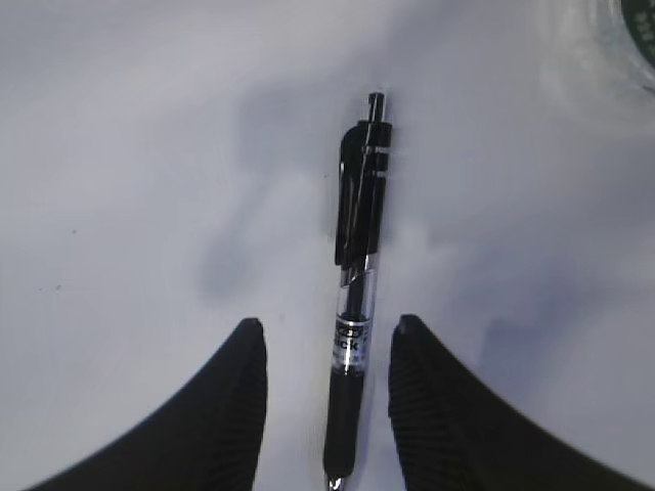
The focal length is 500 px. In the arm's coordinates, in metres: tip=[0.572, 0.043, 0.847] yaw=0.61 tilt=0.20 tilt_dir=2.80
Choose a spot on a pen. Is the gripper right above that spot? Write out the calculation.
Pen: at (358, 308)
Where the gripper would land: (338, 265)
Gap right in the picture ≈ 0.006 m
Gap up in the picture ≈ -0.014 m
Picture right, in the arm's axes = (cos(yaw), sin(yaw)) = (cos(0.61), sin(0.61)) = (0.820, 0.573)
Picture up, in the arm's axes = (-sin(yaw), cos(yaw)) = (-0.573, 0.820)
Move = gap right × picture right + gap up × picture up = 0.006 × (0.820, 0.573) + (-0.014) × (-0.573, 0.820) = (0.013, -0.008) m
New position = tip + move = (0.572, 0.043) + (0.013, -0.008) = (0.585, 0.035) m
Length of the move = √(0.013² + (-0.008)²) = 0.015 m
Lined up (within 0.02 m)? 0.015 < 0.02, so yes
